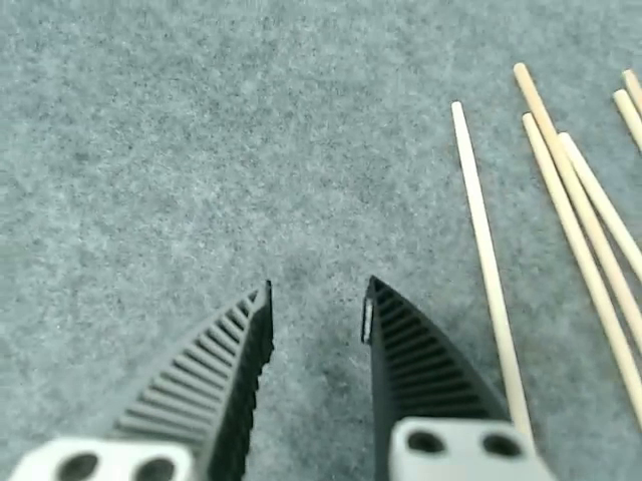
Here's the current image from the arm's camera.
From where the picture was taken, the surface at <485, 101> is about 22 cm away.
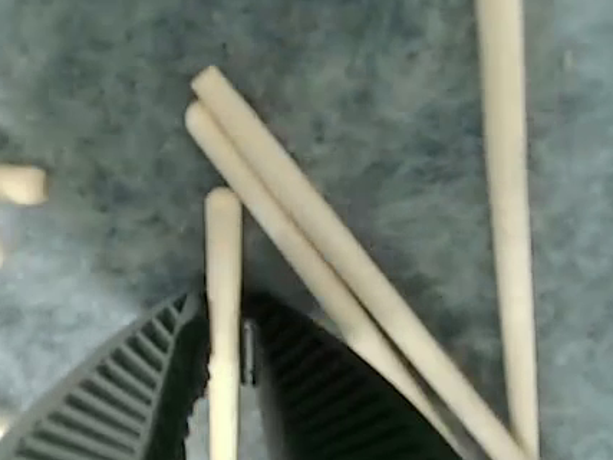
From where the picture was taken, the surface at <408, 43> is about 9 cm away.
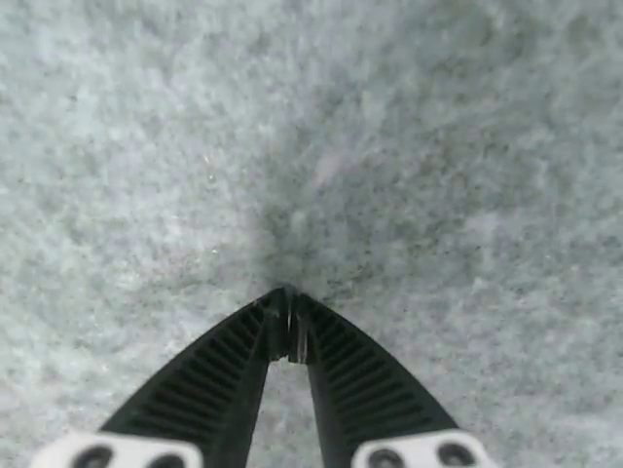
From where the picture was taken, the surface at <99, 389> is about 13 cm away.
